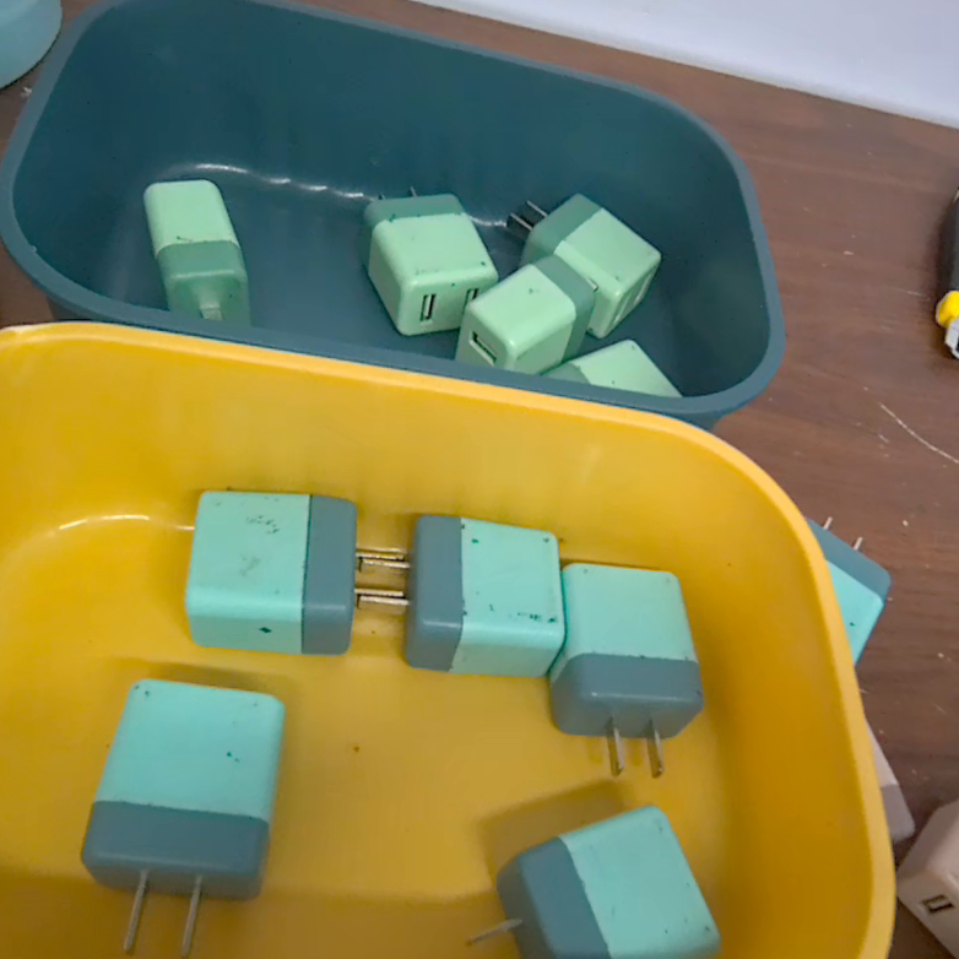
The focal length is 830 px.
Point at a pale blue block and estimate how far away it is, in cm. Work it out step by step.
Location: (250, 542)
Edge pixels: (243, 649), (251, 494)
Apparent size = sqrt((251 - 243)^2 + (649 - 494)^2) = 155 px
Real size: about 4.3 cm
Distance from the camera = focal length * real size / apparent size = 830 * 4.3 / 155 = 23.0 cm
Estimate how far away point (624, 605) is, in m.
0.252
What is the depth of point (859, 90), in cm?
53.4
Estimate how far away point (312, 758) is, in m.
0.236
